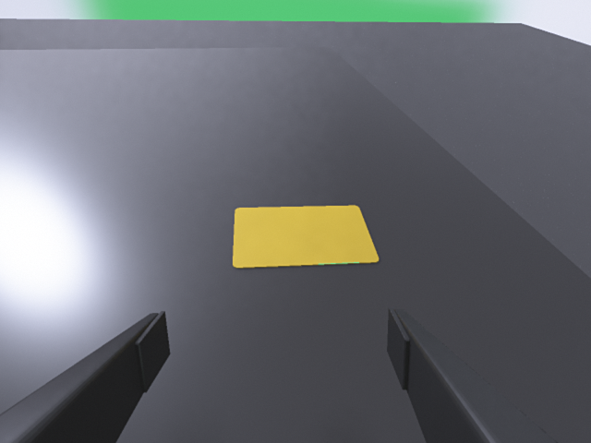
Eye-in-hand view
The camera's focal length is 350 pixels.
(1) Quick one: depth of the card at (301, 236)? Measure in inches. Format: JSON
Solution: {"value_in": 8.6}
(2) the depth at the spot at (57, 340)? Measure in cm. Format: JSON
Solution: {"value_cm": 15.9}
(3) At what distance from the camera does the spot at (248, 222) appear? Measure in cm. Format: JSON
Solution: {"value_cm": 22.6}
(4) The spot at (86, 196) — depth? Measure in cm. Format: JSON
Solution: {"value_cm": 23.9}
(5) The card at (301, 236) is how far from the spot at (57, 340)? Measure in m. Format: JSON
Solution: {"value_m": 0.134}
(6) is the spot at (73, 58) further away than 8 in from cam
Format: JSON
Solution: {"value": true}
